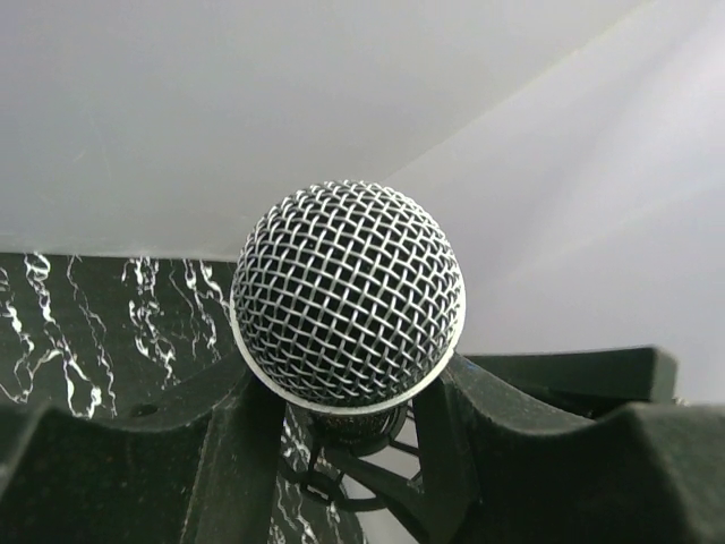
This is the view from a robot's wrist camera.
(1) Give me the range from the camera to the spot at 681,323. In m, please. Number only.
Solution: 0.548
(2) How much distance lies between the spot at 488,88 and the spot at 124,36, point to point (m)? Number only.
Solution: 0.500
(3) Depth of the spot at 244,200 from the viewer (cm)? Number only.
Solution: 64.9
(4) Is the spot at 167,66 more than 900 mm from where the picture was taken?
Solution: no
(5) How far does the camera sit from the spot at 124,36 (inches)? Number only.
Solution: 13.6
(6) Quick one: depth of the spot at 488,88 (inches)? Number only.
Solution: 25.8
